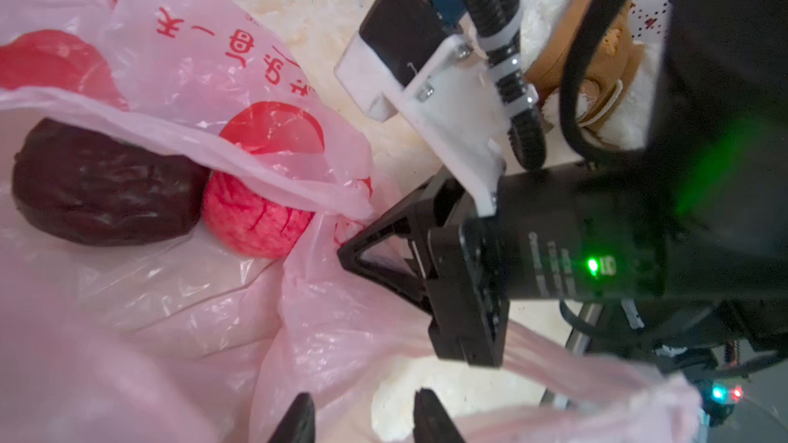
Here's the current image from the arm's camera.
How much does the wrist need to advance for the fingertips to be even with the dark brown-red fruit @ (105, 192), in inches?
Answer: About 2.9 inches.
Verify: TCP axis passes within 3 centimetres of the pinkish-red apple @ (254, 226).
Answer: No.
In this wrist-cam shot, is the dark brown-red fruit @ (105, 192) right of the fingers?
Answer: No.
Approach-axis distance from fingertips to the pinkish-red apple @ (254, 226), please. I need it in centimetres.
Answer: About 9.2 centimetres.
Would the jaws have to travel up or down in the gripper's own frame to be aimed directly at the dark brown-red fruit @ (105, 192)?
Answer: Up.
